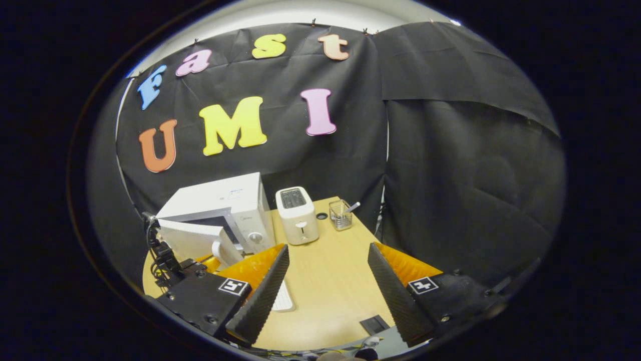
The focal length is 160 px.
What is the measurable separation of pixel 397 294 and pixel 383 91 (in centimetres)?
105.1

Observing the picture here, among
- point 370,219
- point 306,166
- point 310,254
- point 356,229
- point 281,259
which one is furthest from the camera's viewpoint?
point 370,219

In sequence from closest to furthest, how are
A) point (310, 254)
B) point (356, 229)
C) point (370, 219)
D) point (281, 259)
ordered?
1. point (281, 259)
2. point (310, 254)
3. point (356, 229)
4. point (370, 219)

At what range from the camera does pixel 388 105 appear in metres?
0.771

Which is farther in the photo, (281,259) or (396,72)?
(396,72)

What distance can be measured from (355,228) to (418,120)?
656 millimetres

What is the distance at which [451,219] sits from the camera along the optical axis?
1.818 ft

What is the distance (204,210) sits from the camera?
370mm

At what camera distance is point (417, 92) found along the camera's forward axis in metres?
0.542

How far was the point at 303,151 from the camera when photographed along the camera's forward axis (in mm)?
838

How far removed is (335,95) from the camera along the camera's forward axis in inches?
29.58

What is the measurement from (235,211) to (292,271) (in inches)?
10.78

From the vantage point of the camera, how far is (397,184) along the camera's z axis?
904 mm

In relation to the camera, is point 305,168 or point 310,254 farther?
point 305,168

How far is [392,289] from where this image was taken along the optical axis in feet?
0.238

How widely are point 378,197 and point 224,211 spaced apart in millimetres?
966

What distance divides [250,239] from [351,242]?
352mm

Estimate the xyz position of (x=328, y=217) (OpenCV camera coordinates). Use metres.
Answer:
(0.027, 0.167, 0.704)

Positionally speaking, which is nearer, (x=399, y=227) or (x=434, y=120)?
(x=434, y=120)

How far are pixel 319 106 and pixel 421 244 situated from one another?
108.2cm

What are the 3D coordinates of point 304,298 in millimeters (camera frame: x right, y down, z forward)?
(-49, 358, 335)

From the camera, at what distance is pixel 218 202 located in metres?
0.411

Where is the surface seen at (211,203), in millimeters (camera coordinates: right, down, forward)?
(-350, 66, 408)
